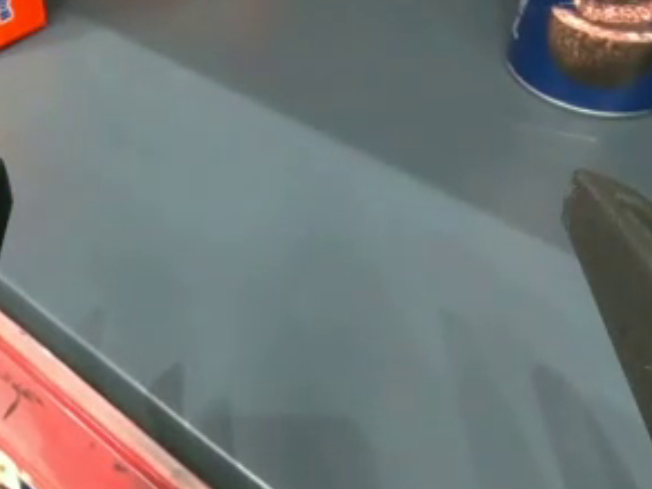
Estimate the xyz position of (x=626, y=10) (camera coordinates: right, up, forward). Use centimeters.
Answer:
(11.2, 8.9, 28.7)

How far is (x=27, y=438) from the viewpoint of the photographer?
22.2cm

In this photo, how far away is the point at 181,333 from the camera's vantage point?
230mm

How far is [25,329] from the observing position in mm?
236

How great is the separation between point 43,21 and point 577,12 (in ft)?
0.748

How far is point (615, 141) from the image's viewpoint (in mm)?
307

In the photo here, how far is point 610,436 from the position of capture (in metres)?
0.221

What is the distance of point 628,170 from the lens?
296 millimetres

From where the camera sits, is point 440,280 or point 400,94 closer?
point 440,280

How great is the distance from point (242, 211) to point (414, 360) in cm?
8.1

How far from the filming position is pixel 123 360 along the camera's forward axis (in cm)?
22.1

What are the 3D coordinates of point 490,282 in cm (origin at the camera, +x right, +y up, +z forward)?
(5.4, -1.2, 25.4)

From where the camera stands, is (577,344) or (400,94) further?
(400,94)

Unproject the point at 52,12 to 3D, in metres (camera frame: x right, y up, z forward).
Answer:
(-0.130, 0.111, 0.338)

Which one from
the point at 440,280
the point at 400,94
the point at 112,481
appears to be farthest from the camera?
the point at 400,94

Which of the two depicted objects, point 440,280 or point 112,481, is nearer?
point 112,481

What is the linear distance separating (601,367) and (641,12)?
138 millimetres

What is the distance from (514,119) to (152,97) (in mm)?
149

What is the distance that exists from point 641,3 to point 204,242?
0.603ft

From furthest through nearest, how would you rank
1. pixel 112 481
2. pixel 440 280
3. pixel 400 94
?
1. pixel 400 94
2. pixel 440 280
3. pixel 112 481

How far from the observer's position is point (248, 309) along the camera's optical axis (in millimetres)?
238

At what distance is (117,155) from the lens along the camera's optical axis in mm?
279

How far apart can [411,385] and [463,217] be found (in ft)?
0.240
